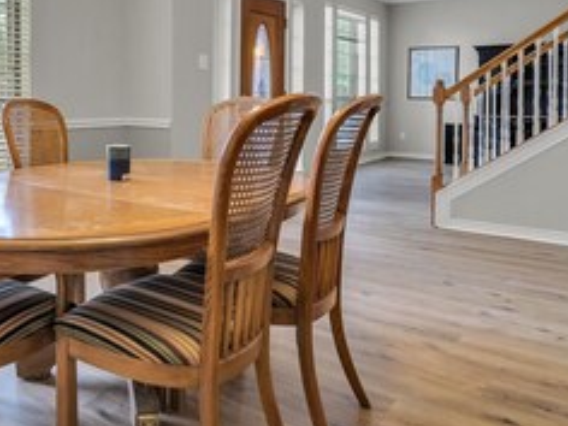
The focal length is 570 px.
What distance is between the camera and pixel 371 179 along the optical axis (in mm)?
7548

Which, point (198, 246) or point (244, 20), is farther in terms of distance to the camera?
point (244, 20)

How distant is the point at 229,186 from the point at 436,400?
133cm

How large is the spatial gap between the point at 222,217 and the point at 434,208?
4022 millimetres

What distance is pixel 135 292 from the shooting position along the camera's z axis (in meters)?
1.56

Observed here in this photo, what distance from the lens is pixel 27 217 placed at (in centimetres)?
132

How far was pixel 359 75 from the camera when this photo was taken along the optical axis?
9234 mm

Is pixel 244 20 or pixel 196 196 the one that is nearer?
pixel 196 196

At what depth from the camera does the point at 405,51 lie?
9821 millimetres

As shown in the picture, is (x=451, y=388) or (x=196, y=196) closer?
(x=196, y=196)

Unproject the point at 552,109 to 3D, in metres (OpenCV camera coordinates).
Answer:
(1.73, -0.78, 4.72)

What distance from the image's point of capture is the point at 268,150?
1.33 metres

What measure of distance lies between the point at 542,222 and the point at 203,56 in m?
2.62

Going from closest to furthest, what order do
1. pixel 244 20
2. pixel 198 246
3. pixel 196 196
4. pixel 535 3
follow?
pixel 198 246
pixel 196 196
pixel 244 20
pixel 535 3

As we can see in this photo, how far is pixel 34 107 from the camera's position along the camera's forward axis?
253 cm

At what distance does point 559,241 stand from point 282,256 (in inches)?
125

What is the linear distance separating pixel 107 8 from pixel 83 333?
10.8ft

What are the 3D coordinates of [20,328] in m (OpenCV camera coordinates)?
(-0.64, 0.29, 1.36)

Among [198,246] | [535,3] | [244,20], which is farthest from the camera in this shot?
[535,3]

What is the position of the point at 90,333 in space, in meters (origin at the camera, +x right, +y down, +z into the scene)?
(-0.46, 0.29, 1.35)

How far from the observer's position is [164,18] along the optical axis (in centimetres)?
415

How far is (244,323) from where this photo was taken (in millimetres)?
1461

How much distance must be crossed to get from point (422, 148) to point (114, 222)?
358 inches
